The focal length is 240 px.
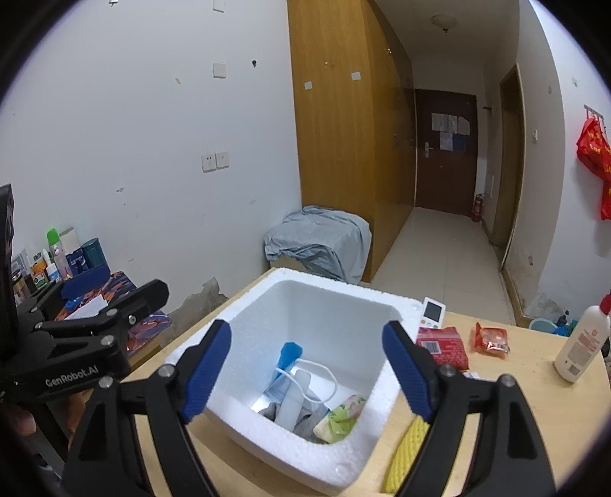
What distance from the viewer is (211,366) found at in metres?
0.087

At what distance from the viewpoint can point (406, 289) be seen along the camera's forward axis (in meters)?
1.710

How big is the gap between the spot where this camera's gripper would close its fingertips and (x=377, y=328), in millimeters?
126

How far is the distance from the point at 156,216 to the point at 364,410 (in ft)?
3.496

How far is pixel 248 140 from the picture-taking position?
4.000 ft

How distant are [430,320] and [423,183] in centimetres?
375.2

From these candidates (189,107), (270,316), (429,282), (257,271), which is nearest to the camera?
(270,316)

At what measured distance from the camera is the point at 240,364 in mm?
229

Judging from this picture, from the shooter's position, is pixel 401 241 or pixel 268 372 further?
pixel 401 241

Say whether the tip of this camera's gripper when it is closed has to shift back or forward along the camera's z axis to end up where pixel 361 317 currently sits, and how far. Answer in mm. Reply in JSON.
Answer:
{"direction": "forward", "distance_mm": 104}

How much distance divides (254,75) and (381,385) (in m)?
1.586

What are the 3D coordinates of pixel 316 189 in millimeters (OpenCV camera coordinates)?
(80, -537, 1714)

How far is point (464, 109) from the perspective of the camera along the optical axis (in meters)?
2.443

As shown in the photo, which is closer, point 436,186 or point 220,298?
point 220,298

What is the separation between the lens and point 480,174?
2.763m

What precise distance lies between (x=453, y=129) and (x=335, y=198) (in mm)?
2845

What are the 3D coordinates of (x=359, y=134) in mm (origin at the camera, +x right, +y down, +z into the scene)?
(349, -824, 1349)

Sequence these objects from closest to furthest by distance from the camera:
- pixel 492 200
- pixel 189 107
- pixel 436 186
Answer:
pixel 189 107, pixel 492 200, pixel 436 186

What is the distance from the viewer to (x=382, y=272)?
6.417ft

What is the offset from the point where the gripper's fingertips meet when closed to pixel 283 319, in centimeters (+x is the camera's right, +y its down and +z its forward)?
(-2.9, 3.7, 15.5)

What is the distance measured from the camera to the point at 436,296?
1.586 m

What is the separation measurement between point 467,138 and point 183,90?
3791 mm

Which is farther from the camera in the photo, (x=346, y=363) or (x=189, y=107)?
(x=189, y=107)

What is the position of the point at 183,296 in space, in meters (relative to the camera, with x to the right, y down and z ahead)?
(-0.631, 0.188, 1.077)

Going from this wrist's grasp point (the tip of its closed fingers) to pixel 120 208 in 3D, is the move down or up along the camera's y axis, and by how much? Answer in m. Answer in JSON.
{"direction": "up", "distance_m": 0.248}

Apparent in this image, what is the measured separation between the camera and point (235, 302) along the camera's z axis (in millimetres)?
234

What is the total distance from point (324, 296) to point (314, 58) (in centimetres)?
175.5
